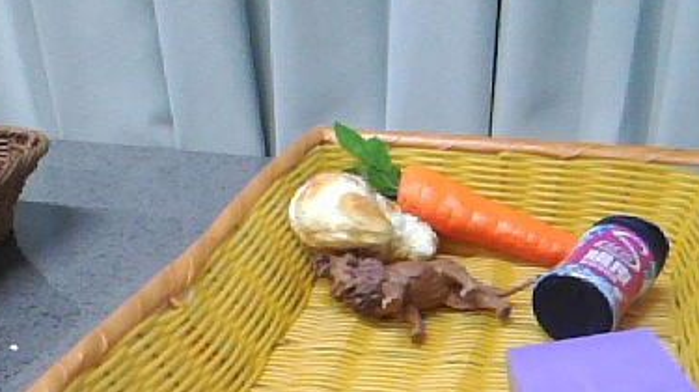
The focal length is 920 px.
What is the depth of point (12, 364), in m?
0.51
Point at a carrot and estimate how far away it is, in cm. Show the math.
Position in the image: (429, 195)
Opposite edges: (434, 228), (457, 181)
Apparent size = √((457 - 434)² + (228 - 181)²) = 52 px
True size ≈ 3.4 cm
Distance from the camera = focal length × true size / apparent size = 920 × 3.4 / 52 = 60.2 cm
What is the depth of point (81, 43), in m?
0.79
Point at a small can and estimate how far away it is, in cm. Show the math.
Position in the image: (582, 297)
Opposite edges: (548, 331), (655, 224)
Apparent size = √((655 - 548)² + (331 - 224)²) = 151 px
True size ≈ 8.7 cm
Distance from the camera = focal length × true size / apparent size = 920 × 8.7 / 151 = 53.0 cm
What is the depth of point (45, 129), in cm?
85.3
